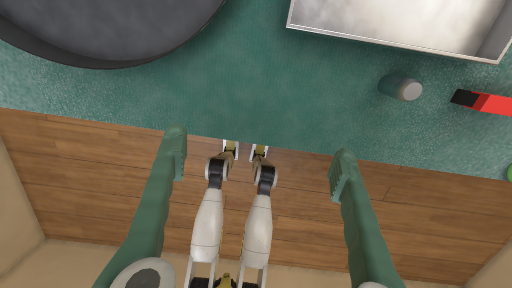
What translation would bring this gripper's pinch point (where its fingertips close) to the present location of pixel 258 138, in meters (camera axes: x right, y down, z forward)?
(0.003, -0.021, 0.348)

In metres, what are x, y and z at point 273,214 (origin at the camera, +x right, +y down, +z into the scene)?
(0.142, 0.572, 1.626)

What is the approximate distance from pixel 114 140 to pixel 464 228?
2795mm

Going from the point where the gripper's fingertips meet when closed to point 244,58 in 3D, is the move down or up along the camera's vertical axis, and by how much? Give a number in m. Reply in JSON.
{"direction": "up", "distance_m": 0.195}

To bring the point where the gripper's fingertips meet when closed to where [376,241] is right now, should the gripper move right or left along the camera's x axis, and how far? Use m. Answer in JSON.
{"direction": "right", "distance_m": 0.051}

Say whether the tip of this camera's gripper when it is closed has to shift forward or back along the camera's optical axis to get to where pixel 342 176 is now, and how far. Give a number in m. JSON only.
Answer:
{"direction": "back", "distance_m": 0.037}

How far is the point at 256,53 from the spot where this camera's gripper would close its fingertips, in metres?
0.330

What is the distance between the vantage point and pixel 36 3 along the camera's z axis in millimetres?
399

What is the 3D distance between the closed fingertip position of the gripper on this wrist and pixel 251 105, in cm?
32.6

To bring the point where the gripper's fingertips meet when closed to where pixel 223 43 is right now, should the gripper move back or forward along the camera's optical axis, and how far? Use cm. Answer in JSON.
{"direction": "forward", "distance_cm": 25.2}

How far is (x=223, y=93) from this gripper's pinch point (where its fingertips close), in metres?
0.334

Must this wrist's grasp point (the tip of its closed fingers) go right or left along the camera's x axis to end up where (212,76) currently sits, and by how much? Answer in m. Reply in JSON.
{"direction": "left", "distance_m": 0.103}

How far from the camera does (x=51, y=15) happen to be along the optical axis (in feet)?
1.337

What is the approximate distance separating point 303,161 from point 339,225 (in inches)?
28.02

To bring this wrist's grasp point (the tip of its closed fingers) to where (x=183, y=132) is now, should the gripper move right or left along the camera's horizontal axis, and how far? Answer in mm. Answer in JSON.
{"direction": "left", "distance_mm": 61}

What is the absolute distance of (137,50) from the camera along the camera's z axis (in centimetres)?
43.3

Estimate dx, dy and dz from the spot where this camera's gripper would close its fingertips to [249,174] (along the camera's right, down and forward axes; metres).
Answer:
(-0.051, 0.215, 1.285)

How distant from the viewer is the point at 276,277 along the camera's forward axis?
1.796 metres

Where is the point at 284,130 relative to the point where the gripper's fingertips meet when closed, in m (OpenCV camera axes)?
(0.069, -0.042, 0.337)

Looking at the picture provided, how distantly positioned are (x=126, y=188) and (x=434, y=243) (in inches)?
102.51
